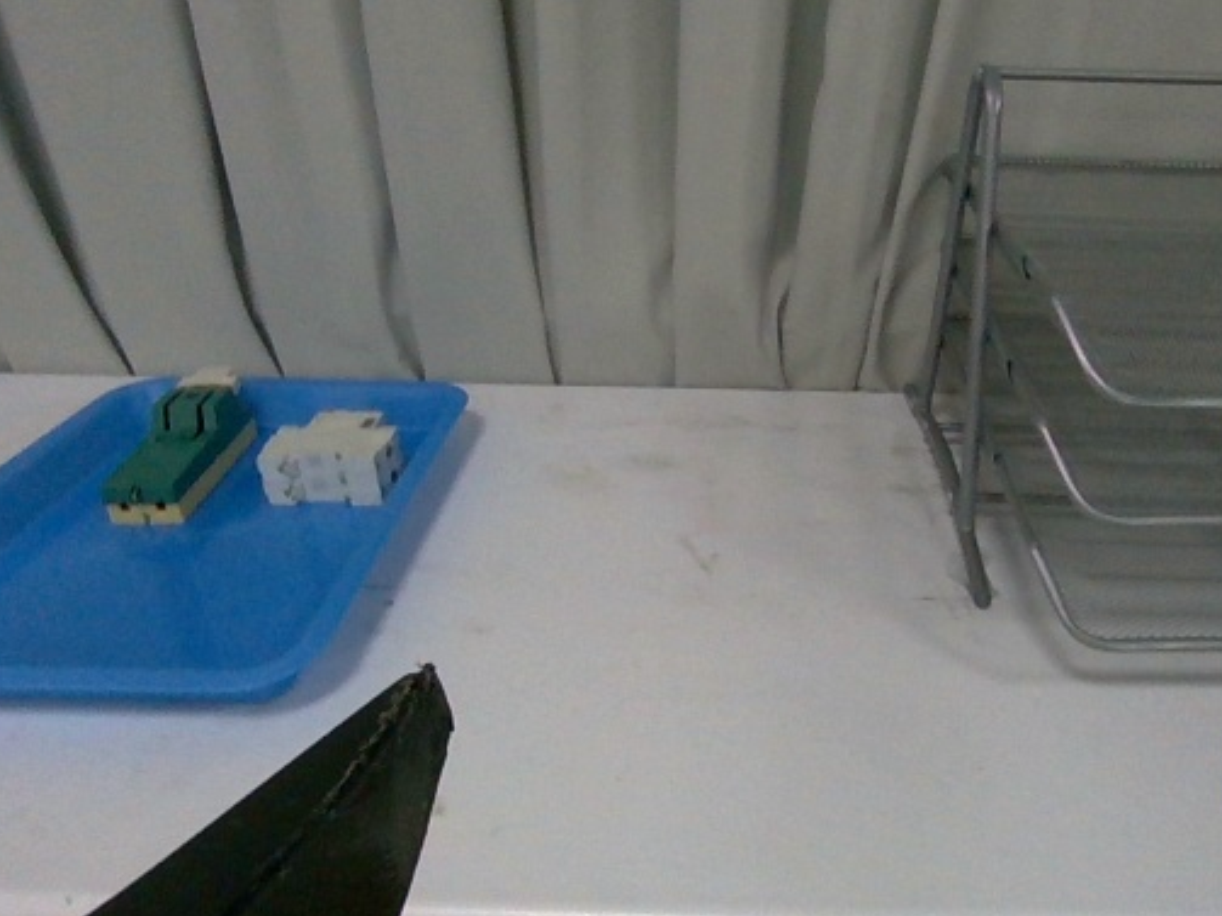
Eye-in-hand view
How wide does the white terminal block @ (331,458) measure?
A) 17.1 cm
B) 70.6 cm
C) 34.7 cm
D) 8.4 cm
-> D) 8.4 cm
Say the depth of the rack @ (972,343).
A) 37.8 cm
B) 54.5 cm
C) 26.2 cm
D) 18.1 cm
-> B) 54.5 cm
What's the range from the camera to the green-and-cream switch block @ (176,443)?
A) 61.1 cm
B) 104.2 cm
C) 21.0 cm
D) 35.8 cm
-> A) 61.1 cm
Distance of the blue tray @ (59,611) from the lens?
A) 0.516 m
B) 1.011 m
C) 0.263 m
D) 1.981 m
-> A) 0.516 m
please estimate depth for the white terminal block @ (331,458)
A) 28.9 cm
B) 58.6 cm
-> B) 58.6 cm
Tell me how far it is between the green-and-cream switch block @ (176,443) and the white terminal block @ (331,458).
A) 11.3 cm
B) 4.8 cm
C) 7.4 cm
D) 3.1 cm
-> A) 11.3 cm
